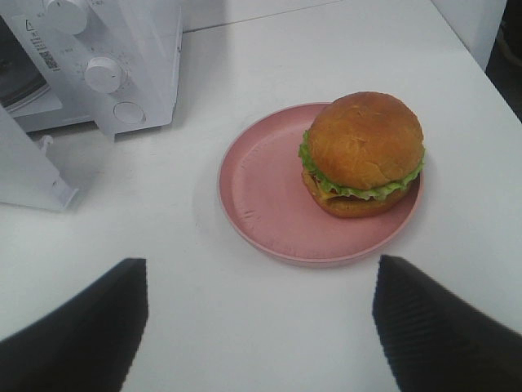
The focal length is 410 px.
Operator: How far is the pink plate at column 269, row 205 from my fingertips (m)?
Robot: Roughly 0.308 m
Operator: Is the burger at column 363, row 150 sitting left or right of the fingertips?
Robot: Right
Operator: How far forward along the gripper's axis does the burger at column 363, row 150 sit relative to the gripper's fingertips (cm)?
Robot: Roughly 23.2 cm
